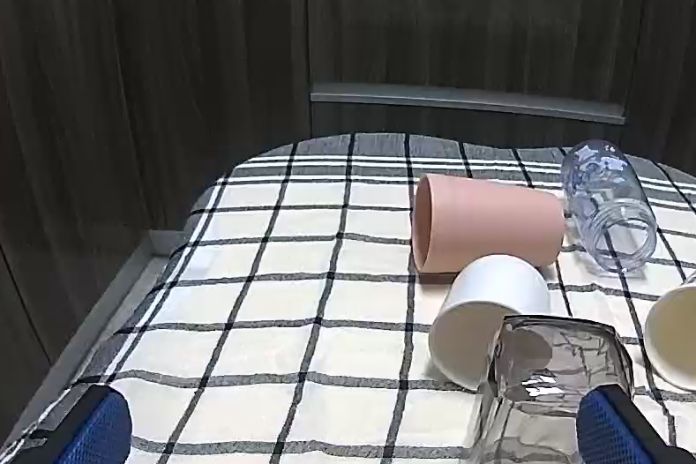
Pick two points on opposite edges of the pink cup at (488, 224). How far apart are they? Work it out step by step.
Physical size ~ 11.7 cm
Edge pixels: (412, 224), (564, 224)
Size in the image = 564 - 412 = 152 px
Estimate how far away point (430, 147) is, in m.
0.602
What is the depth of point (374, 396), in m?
0.307
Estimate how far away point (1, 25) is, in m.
0.610
